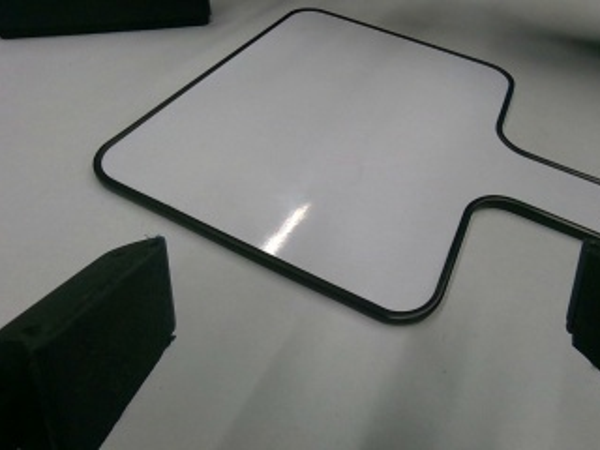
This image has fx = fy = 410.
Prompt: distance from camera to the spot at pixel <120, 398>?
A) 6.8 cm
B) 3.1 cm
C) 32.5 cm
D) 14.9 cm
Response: A) 6.8 cm

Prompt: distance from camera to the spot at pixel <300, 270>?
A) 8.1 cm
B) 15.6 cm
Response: B) 15.6 cm

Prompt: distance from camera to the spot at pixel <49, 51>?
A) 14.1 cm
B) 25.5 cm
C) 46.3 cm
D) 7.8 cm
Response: B) 25.5 cm

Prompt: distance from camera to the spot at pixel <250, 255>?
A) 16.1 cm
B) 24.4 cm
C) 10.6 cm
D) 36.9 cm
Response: A) 16.1 cm

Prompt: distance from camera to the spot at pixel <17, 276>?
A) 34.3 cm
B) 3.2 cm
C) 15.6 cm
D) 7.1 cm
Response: C) 15.6 cm

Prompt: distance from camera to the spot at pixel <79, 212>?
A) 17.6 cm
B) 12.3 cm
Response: A) 17.6 cm

